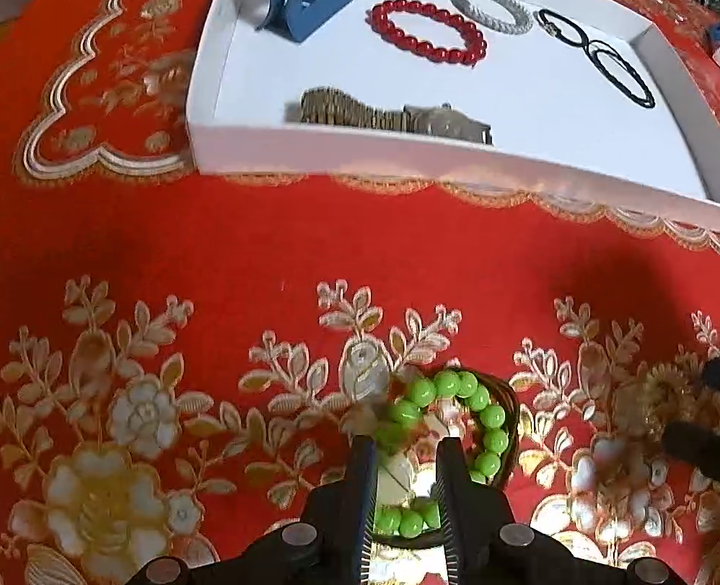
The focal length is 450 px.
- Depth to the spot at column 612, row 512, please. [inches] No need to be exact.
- 6 in
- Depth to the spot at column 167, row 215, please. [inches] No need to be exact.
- 7 in
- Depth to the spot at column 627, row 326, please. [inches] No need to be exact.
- 8 in
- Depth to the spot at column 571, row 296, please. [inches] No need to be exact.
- 7 in
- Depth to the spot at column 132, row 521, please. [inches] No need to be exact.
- 5 in
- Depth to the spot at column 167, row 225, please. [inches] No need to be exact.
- 7 in
